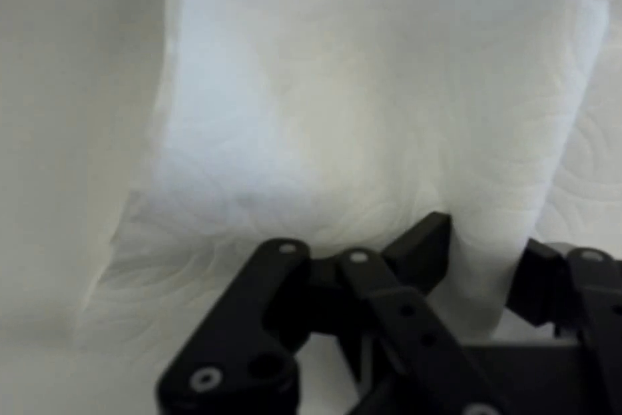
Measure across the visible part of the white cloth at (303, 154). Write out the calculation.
True span ≈ 11.1 cm
Edges: (164, 116), (536, 220)
Span in pixels = √((536 - 164)² + (220 - 116)²) = 386 px
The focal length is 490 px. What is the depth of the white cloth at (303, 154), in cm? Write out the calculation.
Distance from the camera = focal length × true span / span in pixels = 490 × 11.1 / 386 = 14.1 cm
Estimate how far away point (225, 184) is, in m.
0.15
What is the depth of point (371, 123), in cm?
15.4
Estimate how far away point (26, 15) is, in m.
0.14
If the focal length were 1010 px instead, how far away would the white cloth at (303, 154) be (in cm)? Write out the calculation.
Distance from the camera = focal length × true span / span in pixels = 1010 × 11.1 / 386 = 29.0 cm
